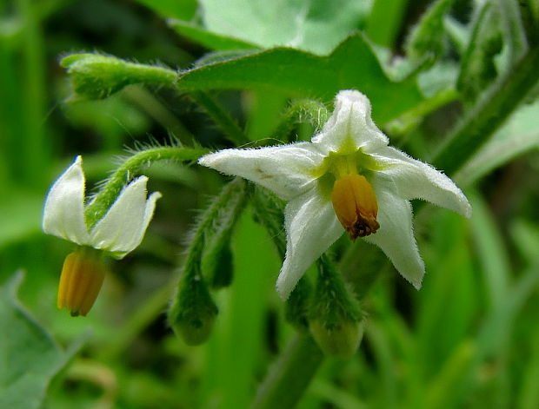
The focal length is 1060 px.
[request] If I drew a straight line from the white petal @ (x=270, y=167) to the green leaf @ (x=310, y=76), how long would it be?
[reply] 0.008 m
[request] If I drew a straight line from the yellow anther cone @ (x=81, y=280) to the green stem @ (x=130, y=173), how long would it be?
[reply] 0.006 m
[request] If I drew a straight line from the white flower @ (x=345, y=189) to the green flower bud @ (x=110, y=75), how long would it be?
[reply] 0.013 m
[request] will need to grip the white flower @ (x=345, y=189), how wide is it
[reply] 0.013 m
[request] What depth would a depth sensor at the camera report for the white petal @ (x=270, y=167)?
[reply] 0.047 m
